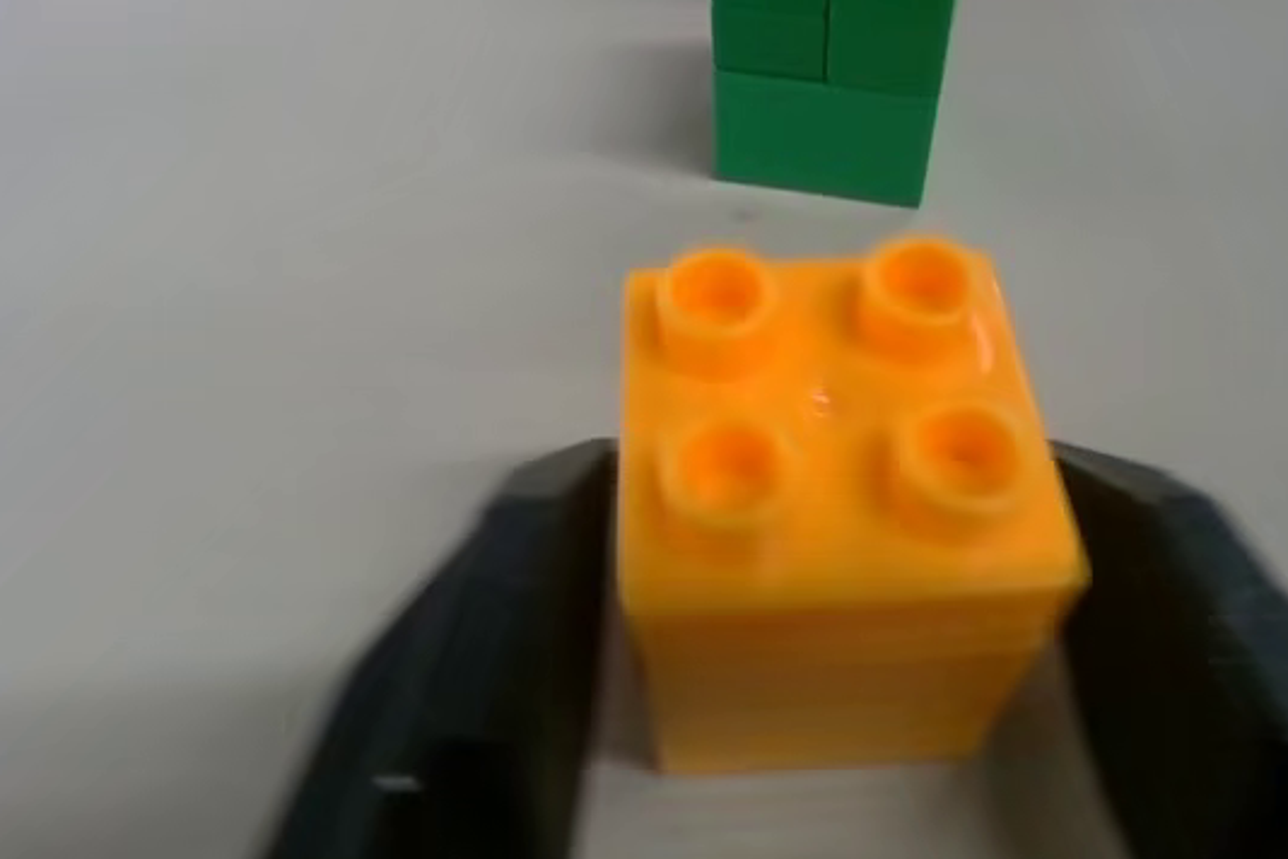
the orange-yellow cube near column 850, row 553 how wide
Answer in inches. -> 1.4
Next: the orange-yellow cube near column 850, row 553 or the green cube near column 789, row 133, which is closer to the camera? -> orange-yellow cube
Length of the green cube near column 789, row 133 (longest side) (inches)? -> 1.1
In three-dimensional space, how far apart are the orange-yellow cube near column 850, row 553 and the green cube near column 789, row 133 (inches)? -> 3.0
